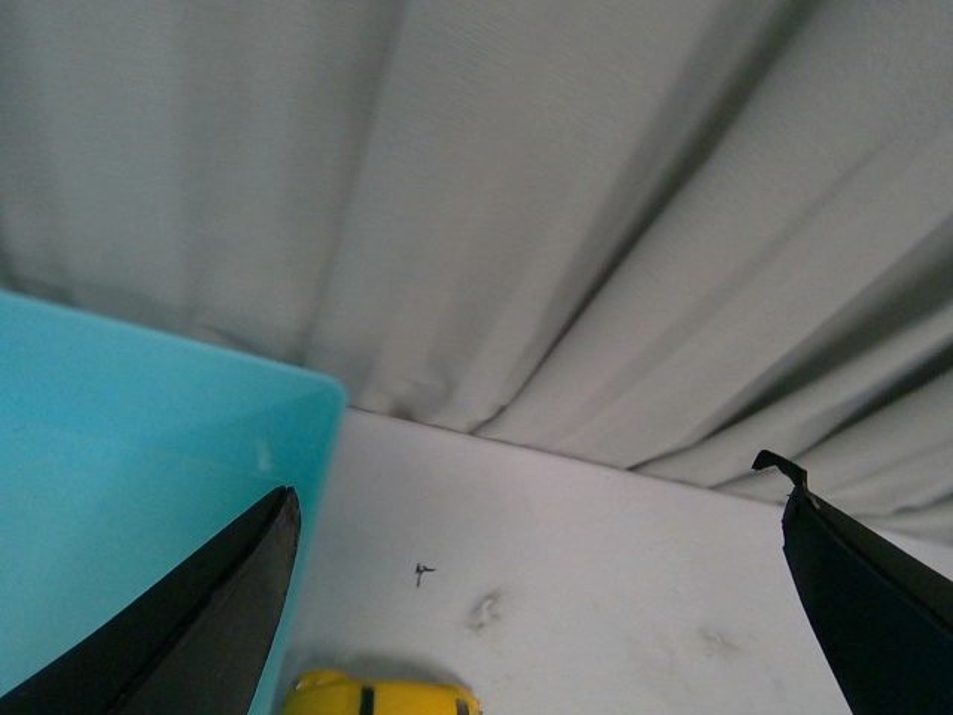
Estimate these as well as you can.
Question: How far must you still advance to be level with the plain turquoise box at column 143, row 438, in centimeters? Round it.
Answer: Roughly 21 centimeters ahead of the tips.

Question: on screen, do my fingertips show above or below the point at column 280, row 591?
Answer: The fingertips appear above the point at column 280, row 591 in the picture.

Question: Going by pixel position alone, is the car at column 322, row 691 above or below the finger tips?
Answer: The car at column 322, row 691 appears below the finger tips in the frame.

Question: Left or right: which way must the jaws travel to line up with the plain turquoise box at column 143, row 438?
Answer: Left for the plain turquoise box at column 143, row 438.

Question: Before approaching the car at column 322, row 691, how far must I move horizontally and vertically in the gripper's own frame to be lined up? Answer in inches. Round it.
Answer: The alignment correction needed for the car at column 322, row 691 in the gripper's frame is 3 inches to the left and 8 inches down.

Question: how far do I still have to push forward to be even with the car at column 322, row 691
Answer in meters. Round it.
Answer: That'd be 0.09 meters.

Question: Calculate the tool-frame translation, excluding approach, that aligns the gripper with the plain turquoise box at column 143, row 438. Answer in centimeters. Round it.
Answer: Move 21 centimeters to the left and 14 centimeters down.

